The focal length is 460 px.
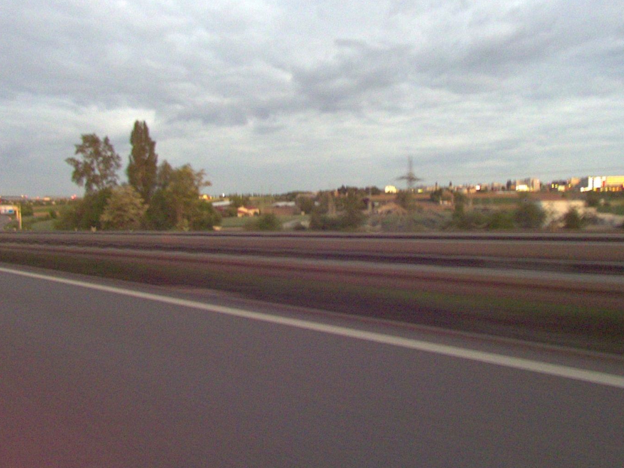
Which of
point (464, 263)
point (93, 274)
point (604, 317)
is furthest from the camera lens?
point (93, 274)

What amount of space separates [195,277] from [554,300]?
9.15 meters

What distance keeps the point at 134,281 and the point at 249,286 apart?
10.8 ft

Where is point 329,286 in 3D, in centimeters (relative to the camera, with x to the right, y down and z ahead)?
(36, 103, 938)

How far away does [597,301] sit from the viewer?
534 centimetres

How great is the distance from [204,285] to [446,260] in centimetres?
565

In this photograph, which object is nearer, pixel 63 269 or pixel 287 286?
pixel 287 286

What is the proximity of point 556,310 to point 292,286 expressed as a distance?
5.39 metres

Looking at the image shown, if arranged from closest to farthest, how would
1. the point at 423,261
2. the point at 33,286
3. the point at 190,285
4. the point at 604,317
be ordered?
the point at 604,317, the point at 423,261, the point at 190,285, the point at 33,286

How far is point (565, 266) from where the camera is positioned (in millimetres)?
8384

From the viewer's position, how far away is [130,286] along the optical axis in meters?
11.6

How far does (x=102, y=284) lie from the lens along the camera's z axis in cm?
1213

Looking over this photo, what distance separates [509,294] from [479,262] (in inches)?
135

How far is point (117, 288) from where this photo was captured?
11.5 metres

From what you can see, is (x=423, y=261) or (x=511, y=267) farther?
(x=423, y=261)

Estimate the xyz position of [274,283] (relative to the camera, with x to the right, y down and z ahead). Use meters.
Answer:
(-0.82, 1.02, 9.95)

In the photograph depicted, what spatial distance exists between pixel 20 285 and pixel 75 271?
2.72 m

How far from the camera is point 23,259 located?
20.5m

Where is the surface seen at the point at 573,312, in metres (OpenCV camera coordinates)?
(3.69, 1.08, 6.53)

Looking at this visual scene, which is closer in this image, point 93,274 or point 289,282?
point 289,282

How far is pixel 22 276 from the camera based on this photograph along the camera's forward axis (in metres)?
14.8

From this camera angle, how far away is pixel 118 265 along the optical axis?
14.1 metres

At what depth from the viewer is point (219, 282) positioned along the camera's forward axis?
11.4m
